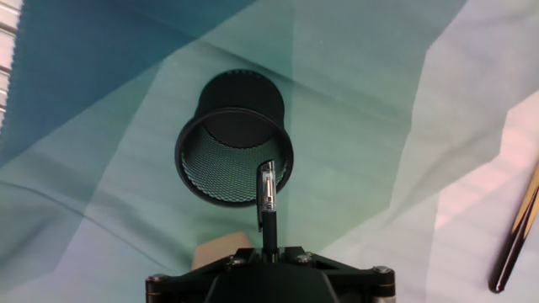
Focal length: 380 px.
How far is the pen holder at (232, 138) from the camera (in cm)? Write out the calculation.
True size ≈ 12.1 cm
Edges: (218, 75), (243, 205)
Size in the image = √((243 − 218)² + (205 − 75)²) = 132 px
Distance from the camera = focal length × true size ÷ size in the image = 380 × 12.1 ÷ 132 = 34.8 cm
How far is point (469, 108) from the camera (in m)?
0.38
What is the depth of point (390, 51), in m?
0.35
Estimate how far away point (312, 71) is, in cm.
35.5
